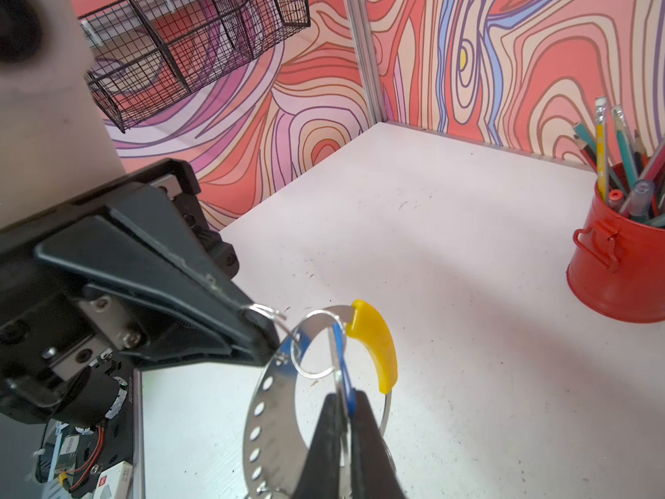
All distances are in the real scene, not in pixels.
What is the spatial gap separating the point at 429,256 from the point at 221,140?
0.516 metres

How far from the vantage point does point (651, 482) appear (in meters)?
0.198

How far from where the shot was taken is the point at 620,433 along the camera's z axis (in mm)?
219

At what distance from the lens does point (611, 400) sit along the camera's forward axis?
0.235 meters

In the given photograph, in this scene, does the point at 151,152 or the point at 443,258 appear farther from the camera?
the point at 151,152

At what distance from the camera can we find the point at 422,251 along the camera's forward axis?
0.415 metres

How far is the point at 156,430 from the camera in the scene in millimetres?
369

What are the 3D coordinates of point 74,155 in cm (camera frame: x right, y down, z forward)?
(-10.1, -3.5, 11.2)

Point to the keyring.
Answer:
[268, 389]

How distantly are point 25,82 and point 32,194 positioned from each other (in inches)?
1.68

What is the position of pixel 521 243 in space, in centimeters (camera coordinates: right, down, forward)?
(25.5, -0.8, 36.7)

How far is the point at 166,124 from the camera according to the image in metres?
0.575

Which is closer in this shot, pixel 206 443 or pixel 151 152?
pixel 206 443

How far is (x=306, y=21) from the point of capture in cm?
50.5

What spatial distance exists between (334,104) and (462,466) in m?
0.734

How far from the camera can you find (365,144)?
0.702 m

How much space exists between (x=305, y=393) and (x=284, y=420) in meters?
0.253

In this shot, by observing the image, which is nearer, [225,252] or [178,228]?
[178,228]
